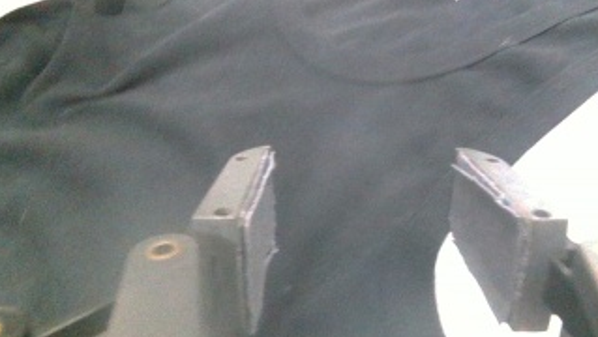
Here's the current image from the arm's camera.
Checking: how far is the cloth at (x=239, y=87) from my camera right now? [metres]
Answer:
0.201 metres
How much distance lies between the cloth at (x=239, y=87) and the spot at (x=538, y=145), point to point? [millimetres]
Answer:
136 millimetres
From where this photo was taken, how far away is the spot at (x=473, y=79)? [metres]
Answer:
0.175 metres
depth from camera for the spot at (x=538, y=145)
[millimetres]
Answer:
152 millimetres
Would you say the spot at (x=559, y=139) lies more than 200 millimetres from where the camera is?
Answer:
no
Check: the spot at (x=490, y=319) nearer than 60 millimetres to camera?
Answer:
no
